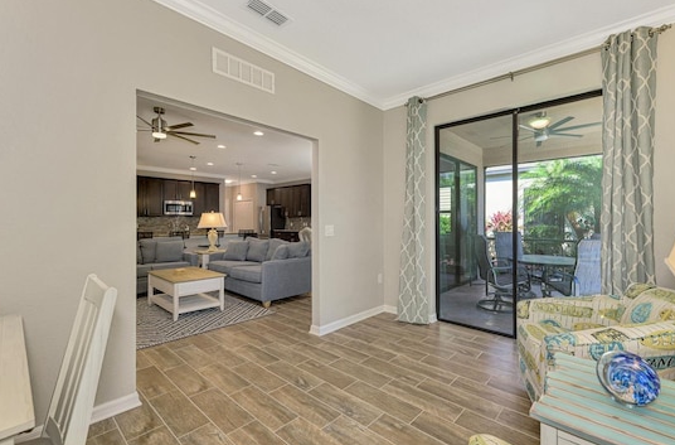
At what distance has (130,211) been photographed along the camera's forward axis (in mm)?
2099

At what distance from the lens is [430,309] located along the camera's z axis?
3600 millimetres

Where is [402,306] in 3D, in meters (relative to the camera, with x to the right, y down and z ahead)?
(0.83, 1.05, 3.66)

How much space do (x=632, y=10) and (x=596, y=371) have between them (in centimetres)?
280

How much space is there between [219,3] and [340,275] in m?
2.77

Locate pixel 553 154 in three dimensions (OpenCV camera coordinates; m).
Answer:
(2.23, -0.70, 2.86)

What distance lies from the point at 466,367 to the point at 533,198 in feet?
6.06

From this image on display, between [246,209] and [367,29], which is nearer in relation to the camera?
[367,29]

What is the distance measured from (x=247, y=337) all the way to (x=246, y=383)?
1.00m

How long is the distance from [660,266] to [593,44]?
6.45 feet

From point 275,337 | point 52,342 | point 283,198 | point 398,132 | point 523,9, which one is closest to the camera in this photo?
point 52,342

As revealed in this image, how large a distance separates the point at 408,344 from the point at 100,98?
3170mm

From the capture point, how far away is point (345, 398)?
6.97 ft

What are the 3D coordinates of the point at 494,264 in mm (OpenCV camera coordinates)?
(1857, 488, 3350)

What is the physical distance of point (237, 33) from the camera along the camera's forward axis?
8.43ft

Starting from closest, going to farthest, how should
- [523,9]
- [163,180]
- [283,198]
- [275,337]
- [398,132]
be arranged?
1. [523,9]
2. [275,337]
3. [398,132]
4. [163,180]
5. [283,198]

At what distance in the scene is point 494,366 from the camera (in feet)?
8.14

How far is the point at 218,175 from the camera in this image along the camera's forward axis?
9.88 meters

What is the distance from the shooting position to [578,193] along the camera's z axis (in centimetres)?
273

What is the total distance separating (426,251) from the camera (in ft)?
11.8

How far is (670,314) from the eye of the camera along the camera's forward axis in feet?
4.77

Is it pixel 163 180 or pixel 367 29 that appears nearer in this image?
pixel 367 29
